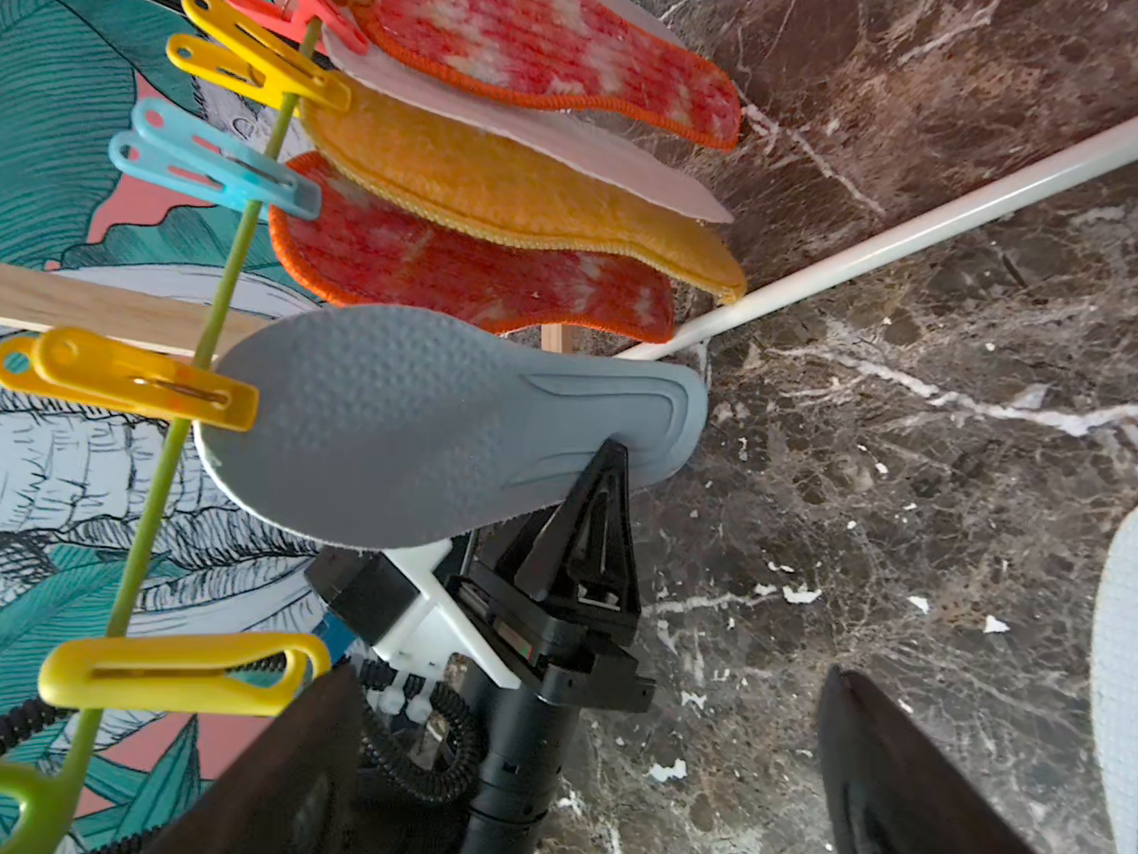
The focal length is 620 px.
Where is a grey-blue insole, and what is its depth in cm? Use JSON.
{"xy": [428, 430], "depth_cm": 22.5}
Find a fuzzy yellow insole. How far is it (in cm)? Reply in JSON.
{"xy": [446, 169], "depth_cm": 24.0}
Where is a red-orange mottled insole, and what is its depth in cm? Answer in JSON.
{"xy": [366, 254], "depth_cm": 23.0}
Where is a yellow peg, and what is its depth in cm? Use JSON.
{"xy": [147, 662], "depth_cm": 15.3}
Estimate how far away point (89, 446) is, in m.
0.613
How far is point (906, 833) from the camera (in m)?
0.070
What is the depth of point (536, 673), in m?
0.255
